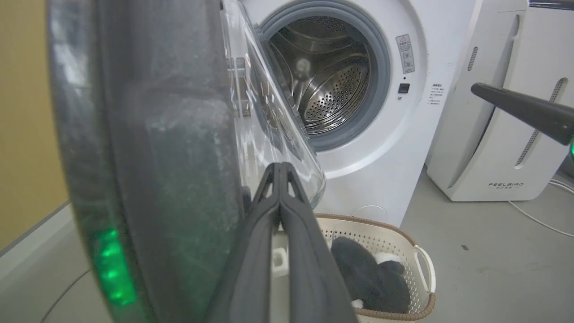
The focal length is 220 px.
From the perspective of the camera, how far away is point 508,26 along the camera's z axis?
1.899ft

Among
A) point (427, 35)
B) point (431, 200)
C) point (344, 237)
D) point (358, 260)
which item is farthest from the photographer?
point (431, 200)

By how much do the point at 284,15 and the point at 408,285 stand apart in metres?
0.657

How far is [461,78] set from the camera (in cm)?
78.4

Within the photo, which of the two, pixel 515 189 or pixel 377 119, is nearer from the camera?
pixel 377 119

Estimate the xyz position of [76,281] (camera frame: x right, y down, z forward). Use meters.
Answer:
(-0.589, 0.356, 0.588)

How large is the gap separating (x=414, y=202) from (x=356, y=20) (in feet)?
2.436

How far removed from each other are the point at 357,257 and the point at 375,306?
104mm

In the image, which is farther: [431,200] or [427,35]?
[431,200]

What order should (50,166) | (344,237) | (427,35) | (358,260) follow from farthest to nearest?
(50,166) → (344,237) → (358,260) → (427,35)

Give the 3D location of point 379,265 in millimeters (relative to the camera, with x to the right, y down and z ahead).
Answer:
(228, 262, 513)

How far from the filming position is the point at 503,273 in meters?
0.592

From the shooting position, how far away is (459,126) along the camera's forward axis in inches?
31.66

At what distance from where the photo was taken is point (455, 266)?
2.044 feet

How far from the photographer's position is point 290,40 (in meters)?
0.783

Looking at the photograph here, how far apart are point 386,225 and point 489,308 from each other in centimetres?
33.3

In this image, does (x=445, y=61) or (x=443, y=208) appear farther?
(x=443, y=208)

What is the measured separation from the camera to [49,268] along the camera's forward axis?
61.8 centimetres

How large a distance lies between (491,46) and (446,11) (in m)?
0.417

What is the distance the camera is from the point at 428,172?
1007mm

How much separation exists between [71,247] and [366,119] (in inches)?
39.46

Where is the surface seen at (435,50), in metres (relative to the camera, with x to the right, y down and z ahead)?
(0.314, -0.220, 0.437)

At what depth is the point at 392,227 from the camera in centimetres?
55.7
